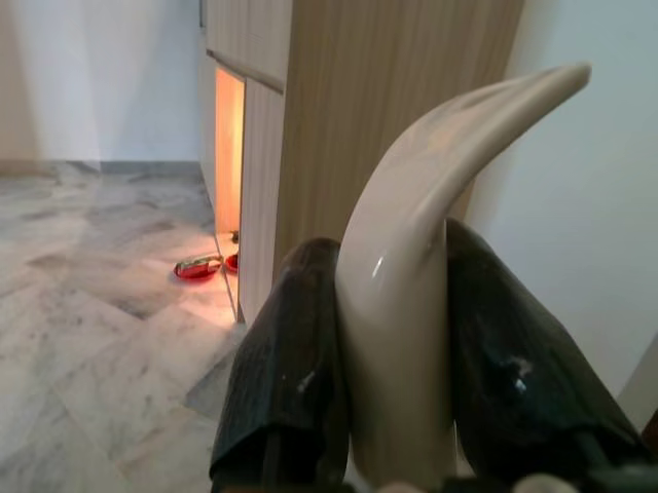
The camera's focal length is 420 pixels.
If I drew a straight line from the surface at column 412, row 421 to the surface at column 112, row 458, how long would it be?
Answer:
103.1 centimeters
Along the viewing direction, how far away is the surface at column 422, row 414?
Answer:
6.8 centimeters
What's the depth of the surface at column 412, row 421 in this frame?
Answer:
6.8 centimeters
Along the viewing direction, how far away is the surface at column 112, row 458?
Answer:
88.0 centimeters
How far is the surface at column 50, row 336 from where the picture was taken?
Answer:
118.3 centimeters
From where this photo was taken, how far away is the surface at column 73, row 380?
Answer:
105.3 centimeters
Can you estimate how far the surface at column 73, row 380 is from the surface at column 119, row 460?
Answer:
29.1 centimeters
